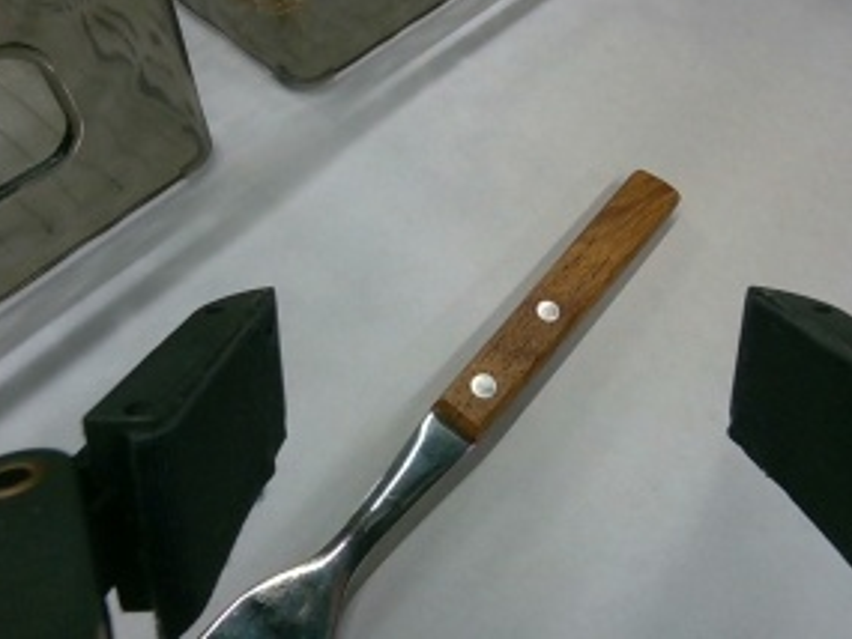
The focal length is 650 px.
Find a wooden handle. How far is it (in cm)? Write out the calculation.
Location: (581, 273)
Edges: (535, 285), (578, 321)
Size in pixels = sqrt((578 - 535)^2 + (321 - 285)^2) = 56 px
Physical size ≈ 1.4 cm
Depth = focal length * physical size / size in pixels = 650 * 1.4 / 56 = 16.2 cm
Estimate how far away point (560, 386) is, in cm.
16.4
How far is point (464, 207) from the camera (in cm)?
18.9
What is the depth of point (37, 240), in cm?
15.2
